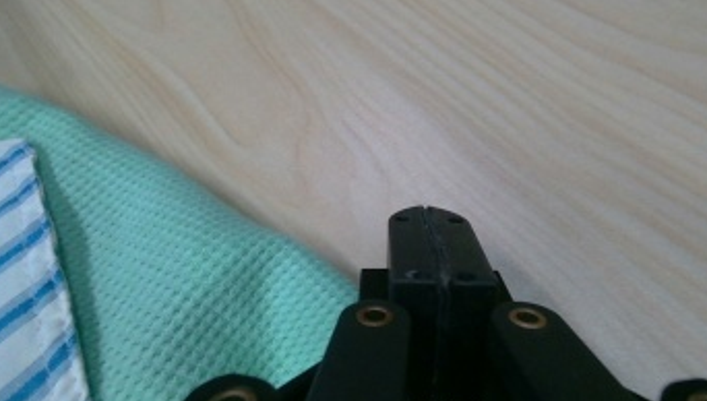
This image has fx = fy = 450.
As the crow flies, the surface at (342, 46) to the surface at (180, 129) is 6 cm.
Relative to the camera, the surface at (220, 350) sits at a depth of 9 cm.
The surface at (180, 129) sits 16 cm from the camera.
